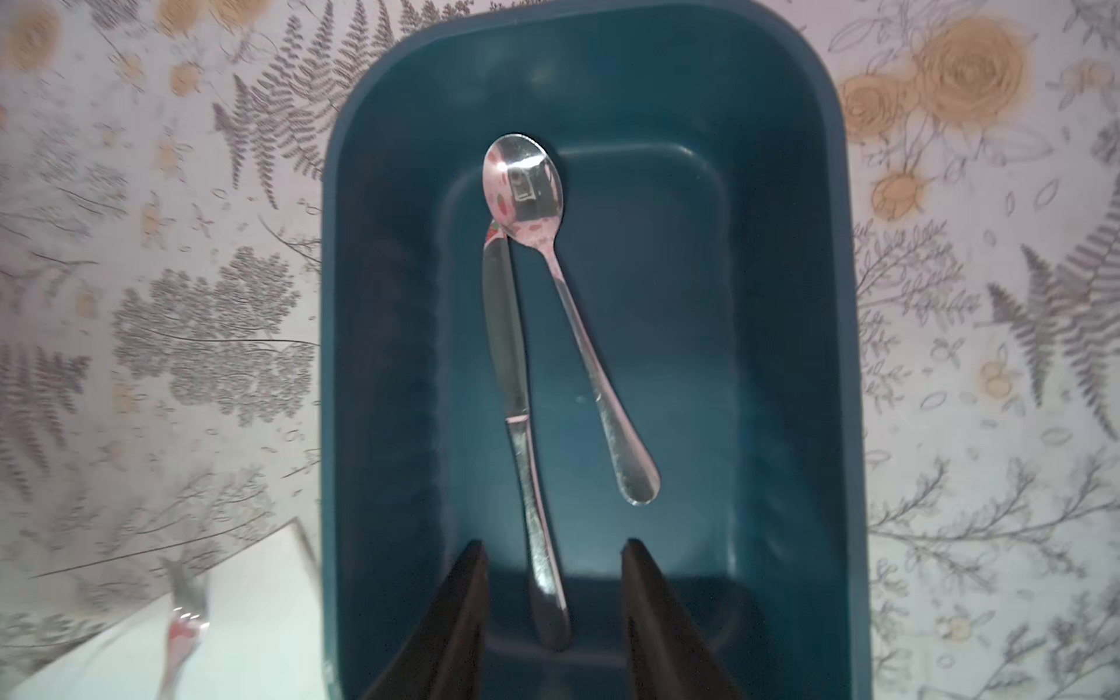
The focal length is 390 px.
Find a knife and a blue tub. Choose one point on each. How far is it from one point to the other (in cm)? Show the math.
Knife: at (499, 293), depth ≈ 18.8 cm
Blue tub: at (678, 105), depth ≈ 15.6 cm
Difference across the image ≈ 10.1 cm
Depth difference = 18.8 − 15.6 = 3.2 cm
Distance = √(difference across the image² + depth difference²) = √(10.1² + 3.2²) = 10.6 cm
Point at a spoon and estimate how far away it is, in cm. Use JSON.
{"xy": [522, 191], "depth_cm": 16.9}
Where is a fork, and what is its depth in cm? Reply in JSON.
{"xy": [188, 625], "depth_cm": 20.9}
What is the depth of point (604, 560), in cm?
17.7
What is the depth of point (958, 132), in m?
0.165
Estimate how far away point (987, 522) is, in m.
0.159
